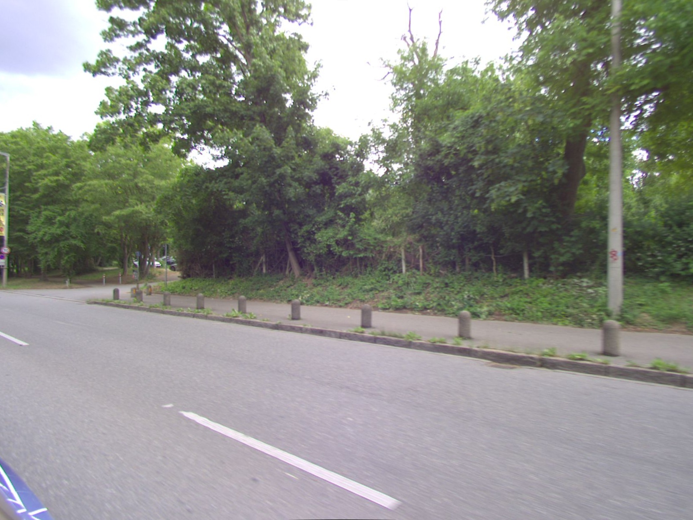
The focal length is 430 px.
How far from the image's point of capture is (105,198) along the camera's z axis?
3493cm

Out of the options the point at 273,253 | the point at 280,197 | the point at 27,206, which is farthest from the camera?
the point at 27,206

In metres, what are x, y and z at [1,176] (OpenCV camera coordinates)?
(-30.60, -7.19, 38.27)

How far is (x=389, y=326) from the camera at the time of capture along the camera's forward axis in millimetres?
10391

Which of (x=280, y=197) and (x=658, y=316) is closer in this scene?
(x=658, y=316)

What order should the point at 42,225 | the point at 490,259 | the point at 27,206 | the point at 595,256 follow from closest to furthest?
the point at 595,256 → the point at 490,259 → the point at 42,225 → the point at 27,206

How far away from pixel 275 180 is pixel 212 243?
6.20 metres

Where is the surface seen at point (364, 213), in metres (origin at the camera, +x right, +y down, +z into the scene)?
(0.79, -1.92, 18.33)

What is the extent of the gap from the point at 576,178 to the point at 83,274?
5668 centimetres

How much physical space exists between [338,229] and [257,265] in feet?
19.6

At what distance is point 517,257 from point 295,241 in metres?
9.05

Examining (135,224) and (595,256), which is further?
(135,224)

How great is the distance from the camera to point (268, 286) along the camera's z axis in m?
19.3

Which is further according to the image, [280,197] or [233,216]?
[233,216]

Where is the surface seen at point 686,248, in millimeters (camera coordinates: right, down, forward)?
(7974, -267, 10147)

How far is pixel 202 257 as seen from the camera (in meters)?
23.6

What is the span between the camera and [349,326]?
10834 mm

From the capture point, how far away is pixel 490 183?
12643 mm

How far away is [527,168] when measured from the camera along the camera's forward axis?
1202 cm

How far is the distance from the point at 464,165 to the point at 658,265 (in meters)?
5.86

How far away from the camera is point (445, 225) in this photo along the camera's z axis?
45.2 feet

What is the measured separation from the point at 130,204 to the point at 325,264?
78.2 feet

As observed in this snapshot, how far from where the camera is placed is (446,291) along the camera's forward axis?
1333 centimetres
